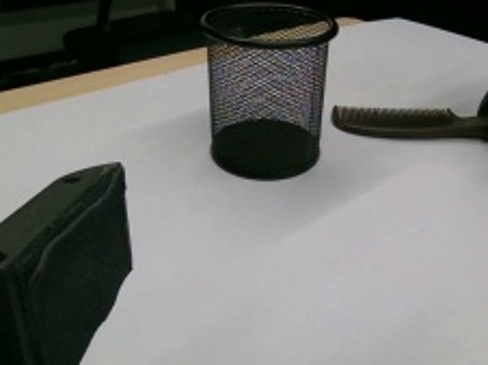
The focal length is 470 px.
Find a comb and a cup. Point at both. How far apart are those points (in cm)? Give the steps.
Comb: pixel (398, 119), depth ≈ 39.1 cm
Cup: pixel (268, 91), depth ≈ 29.3 cm
Offset across the image ≈ 10.3 cm
Depth offset = 39.1 - 29.3 = 9.8 cm
Total distance = sqrt(offset across the image^2 + depth offset^2) = sqrt(10.3^2 + 9.8^2) = 14.2 cm
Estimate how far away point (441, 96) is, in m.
0.470
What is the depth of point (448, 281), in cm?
25.8
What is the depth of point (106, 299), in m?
0.089
